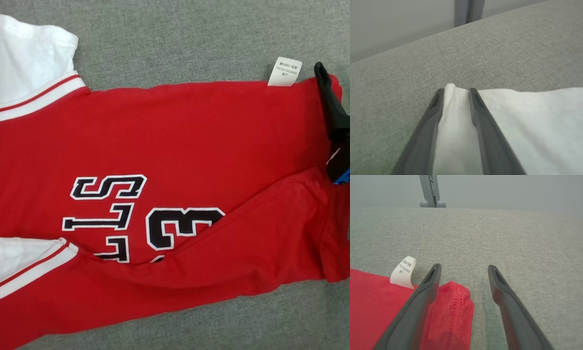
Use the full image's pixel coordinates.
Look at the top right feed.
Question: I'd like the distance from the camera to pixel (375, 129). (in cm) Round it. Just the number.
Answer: 8

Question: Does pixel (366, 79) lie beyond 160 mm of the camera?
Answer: nope

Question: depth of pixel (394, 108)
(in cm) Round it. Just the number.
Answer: 9

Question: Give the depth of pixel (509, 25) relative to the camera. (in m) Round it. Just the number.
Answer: 0.14

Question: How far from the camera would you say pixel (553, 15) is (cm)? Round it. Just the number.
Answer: 15

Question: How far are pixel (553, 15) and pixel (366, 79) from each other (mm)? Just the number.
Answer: 222

